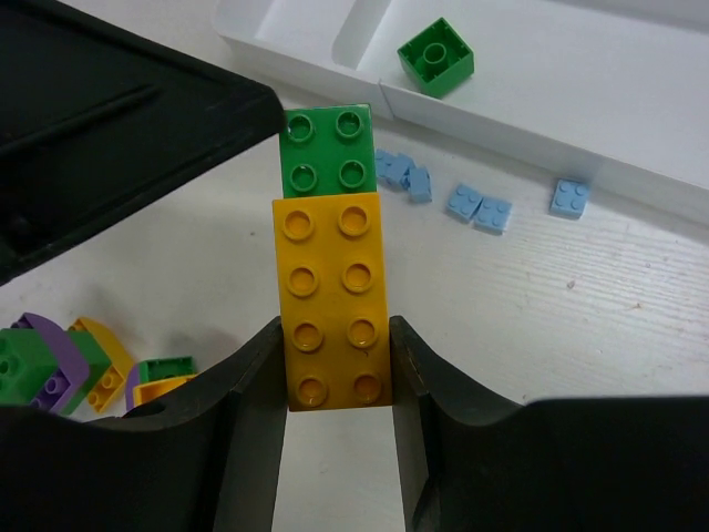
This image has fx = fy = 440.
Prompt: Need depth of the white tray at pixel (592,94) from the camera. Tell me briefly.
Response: The depth is 24.1 centimeters.

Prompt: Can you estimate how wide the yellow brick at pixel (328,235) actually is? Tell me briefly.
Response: I'd estimate 3.1 centimeters.

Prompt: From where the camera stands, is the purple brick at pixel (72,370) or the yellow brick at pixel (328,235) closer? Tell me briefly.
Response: That would be the yellow brick.

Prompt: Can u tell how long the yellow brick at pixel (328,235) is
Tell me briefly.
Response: Approximately 6.3 centimeters.

